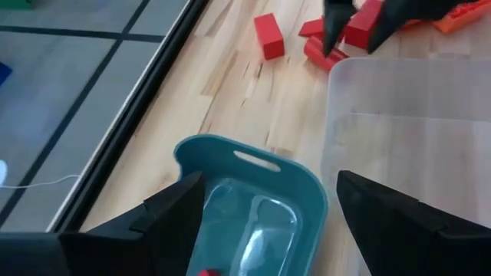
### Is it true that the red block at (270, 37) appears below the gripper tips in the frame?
No.

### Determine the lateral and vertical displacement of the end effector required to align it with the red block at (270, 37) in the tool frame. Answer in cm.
Shift 2.0 cm to the right and 7.2 cm up.

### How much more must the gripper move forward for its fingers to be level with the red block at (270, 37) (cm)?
It's 27.8 cm.

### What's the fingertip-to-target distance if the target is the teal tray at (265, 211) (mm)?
About 161 mm.

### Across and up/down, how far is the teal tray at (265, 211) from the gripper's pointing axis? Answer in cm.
To center the teal tray at (265, 211) on the tool axis, the gripper moves 0.7 cm to the right and 10.4 cm down.

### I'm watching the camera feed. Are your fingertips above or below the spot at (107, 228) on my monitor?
The fingertips appear above the spot at (107, 228) in the frame.

